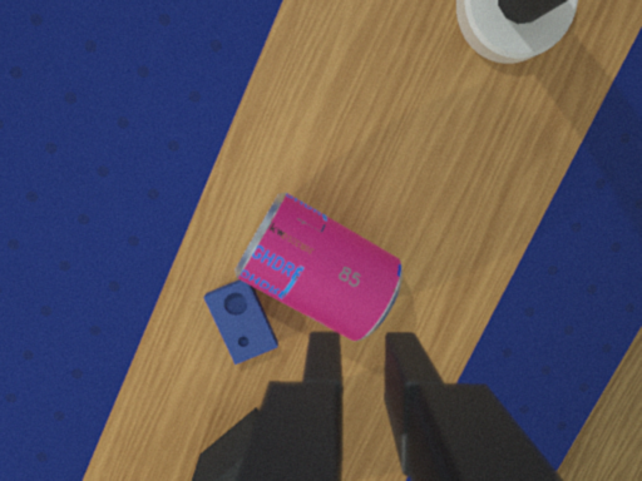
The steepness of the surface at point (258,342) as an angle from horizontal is 0°.
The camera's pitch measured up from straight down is 10°.
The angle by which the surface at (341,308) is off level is 20°.
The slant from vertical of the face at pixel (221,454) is 0°.
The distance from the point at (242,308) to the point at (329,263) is 4 inches.
